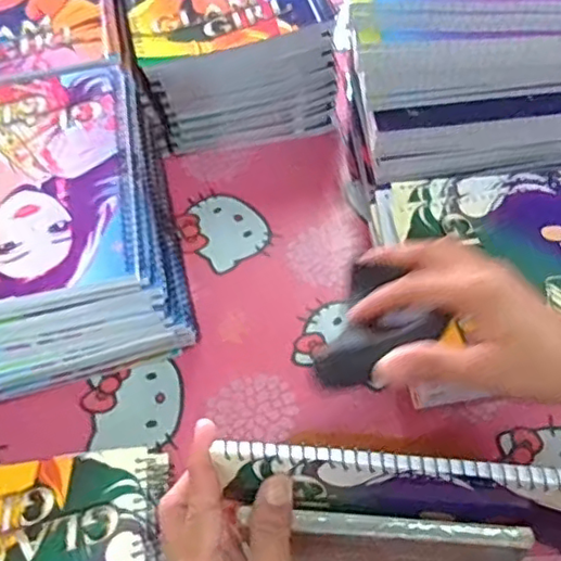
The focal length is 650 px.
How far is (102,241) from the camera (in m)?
0.438

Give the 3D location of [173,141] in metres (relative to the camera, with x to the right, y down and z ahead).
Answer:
(-0.096, -0.127, 0.619)

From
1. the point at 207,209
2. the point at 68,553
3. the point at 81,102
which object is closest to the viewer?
the point at 68,553

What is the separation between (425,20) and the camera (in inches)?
15.58

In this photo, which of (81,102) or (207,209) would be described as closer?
(81,102)

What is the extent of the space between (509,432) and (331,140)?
0.318 meters

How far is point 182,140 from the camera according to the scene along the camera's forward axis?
2.013 ft

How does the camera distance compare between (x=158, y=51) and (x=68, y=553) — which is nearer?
(x=68, y=553)

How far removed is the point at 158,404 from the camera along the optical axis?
49.9 cm

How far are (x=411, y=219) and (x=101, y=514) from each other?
0.292 metres

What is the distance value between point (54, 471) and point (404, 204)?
306mm

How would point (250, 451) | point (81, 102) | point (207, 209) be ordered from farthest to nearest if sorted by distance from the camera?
point (207, 209) > point (81, 102) > point (250, 451)

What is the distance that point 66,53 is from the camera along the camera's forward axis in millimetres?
542

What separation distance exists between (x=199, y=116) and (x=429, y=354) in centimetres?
36.6

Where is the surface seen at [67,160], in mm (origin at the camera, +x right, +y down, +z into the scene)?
(-148, -84, 483)

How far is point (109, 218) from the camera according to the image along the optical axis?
0.449 metres

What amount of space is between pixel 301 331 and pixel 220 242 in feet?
0.374

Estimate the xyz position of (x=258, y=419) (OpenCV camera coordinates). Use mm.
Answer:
(-14, 103, 485)

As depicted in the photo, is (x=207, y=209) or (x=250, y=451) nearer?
(x=250, y=451)

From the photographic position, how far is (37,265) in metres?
0.436

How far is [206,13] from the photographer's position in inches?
21.90

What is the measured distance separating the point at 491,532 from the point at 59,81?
444 mm

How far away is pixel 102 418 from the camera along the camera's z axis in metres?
0.499
